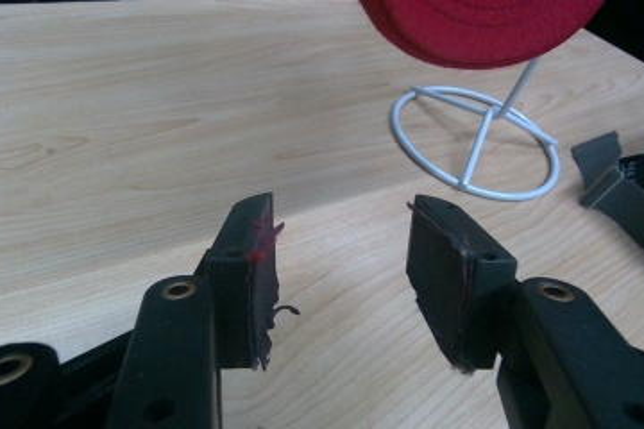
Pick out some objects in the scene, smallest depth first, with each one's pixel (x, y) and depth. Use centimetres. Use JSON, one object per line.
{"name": "red felt hat", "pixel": [471, 34], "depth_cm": 11.9}
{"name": "white wire stand", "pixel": [489, 108], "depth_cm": 28.8}

